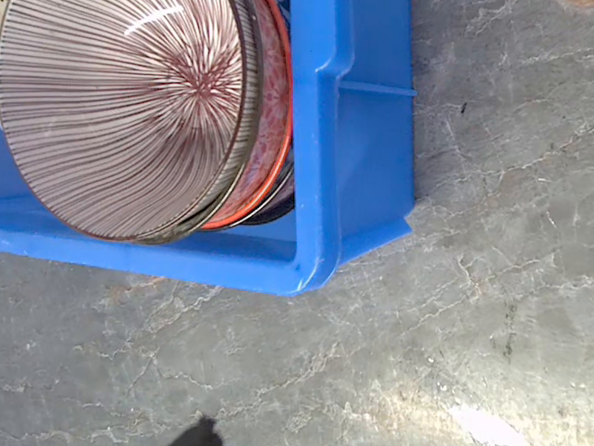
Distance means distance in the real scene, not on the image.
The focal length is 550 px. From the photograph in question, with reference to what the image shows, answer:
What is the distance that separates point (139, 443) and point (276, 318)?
17.0 cm

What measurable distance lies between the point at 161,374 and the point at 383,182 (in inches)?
9.92

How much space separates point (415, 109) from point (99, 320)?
31.1 centimetres

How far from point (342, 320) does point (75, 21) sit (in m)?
0.19

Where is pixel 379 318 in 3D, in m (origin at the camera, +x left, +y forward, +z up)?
(-0.048, 0.312, -0.050)

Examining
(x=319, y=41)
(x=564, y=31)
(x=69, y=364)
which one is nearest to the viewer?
(x=319, y=41)

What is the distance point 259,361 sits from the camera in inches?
14.86

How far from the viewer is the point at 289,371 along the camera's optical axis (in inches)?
14.24

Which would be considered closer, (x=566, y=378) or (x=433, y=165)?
(x=566, y=378)

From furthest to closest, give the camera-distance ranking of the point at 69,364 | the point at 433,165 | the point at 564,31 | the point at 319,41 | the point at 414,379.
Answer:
1. the point at 69,364
2. the point at 414,379
3. the point at 433,165
4. the point at 564,31
5. the point at 319,41

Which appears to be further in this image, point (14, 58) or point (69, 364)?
point (69, 364)

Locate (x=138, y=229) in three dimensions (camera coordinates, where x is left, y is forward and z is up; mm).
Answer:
(54, 228, -1)

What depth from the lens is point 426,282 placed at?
11.39 inches

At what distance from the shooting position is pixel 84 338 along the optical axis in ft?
1.64

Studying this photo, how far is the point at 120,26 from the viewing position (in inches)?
10.04

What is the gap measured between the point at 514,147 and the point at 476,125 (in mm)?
22

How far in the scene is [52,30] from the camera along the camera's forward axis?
25.2cm

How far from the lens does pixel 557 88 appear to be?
22.8 centimetres

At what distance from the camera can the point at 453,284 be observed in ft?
0.92

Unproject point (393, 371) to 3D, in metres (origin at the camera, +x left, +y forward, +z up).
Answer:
(-0.056, 0.311, -0.076)

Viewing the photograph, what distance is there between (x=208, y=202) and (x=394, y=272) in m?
0.12

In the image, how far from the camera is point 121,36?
0.849 ft

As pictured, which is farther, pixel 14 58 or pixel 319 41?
pixel 14 58
